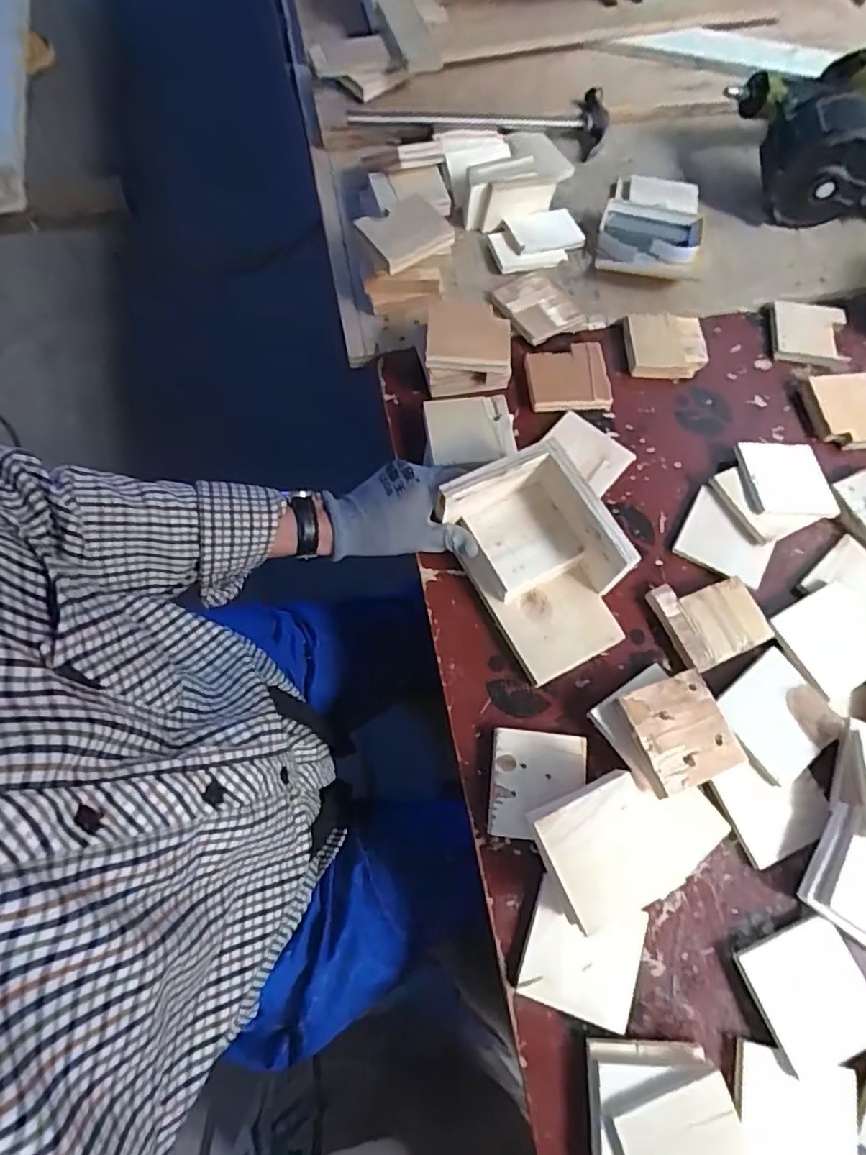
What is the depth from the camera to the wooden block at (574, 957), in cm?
48.0
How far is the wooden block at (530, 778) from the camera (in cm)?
51.8
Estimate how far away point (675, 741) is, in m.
0.51
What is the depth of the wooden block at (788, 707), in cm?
54.1
